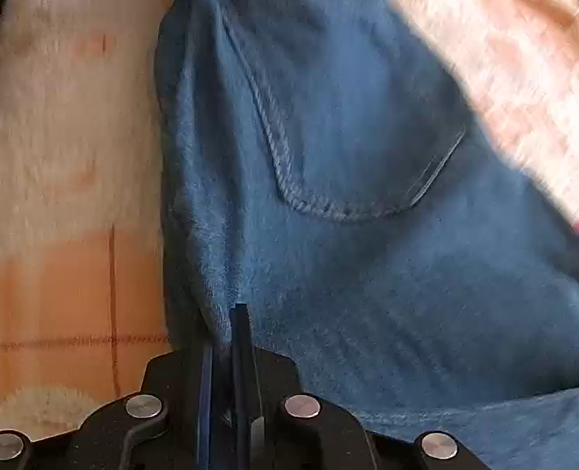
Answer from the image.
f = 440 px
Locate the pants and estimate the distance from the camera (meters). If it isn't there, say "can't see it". (357, 188), 0.182 metres
